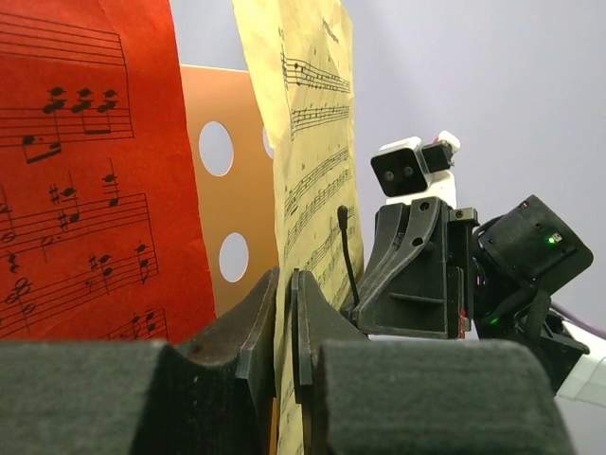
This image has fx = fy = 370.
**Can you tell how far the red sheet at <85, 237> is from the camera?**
8.5 cm

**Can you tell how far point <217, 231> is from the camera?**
14.2 cm

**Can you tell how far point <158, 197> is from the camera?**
10.0 cm

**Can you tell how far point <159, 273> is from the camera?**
10.3 cm

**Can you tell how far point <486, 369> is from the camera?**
3.2 cm

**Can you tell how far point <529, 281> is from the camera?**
29.9 cm

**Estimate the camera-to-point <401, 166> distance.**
30.2 cm

